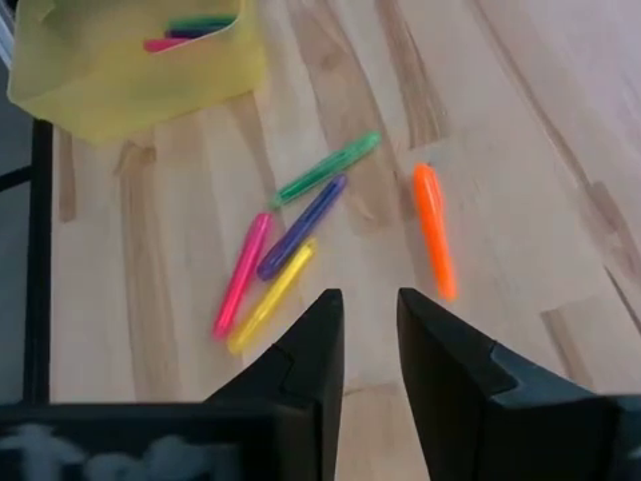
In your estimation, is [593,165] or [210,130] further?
[210,130]

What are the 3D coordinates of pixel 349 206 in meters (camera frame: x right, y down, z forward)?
(0.020, -0.023, 0.294)

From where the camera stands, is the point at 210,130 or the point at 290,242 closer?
the point at 290,242

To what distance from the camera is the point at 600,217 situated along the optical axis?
250 millimetres

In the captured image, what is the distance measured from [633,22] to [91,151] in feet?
1.39

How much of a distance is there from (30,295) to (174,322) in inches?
5.06

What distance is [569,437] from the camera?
43mm

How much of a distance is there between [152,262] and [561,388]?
0.988ft

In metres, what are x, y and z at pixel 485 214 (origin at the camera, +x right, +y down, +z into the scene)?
(0.103, -0.016, 0.269)

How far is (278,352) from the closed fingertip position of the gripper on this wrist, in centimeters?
4.1

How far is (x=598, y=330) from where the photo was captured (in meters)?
0.23

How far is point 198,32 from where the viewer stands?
37.7cm

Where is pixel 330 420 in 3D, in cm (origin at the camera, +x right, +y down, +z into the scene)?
(0.2, 3.0, 7.2)

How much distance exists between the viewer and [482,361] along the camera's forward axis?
0.07 meters

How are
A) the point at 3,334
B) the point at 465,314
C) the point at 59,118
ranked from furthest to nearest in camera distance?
the point at 3,334 → the point at 59,118 → the point at 465,314

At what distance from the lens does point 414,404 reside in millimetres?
98

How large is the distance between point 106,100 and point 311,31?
170mm

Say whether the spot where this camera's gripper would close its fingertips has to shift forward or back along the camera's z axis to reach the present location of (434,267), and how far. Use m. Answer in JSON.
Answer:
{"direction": "forward", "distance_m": 0.155}

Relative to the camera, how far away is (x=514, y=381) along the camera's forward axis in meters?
0.06

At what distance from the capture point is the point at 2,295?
4.676ft

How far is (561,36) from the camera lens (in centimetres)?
29.8

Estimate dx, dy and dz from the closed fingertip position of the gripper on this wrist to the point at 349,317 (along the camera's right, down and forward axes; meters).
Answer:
(0.003, 0.029, 0.160)

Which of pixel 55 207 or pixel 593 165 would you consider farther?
pixel 55 207

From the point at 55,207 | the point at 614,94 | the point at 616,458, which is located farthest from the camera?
the point at 55,207

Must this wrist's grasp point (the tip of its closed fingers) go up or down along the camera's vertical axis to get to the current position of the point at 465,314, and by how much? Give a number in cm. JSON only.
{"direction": "down", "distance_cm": 2.5}

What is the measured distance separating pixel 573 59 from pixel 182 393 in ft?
1.12

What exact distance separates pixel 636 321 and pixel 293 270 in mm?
198
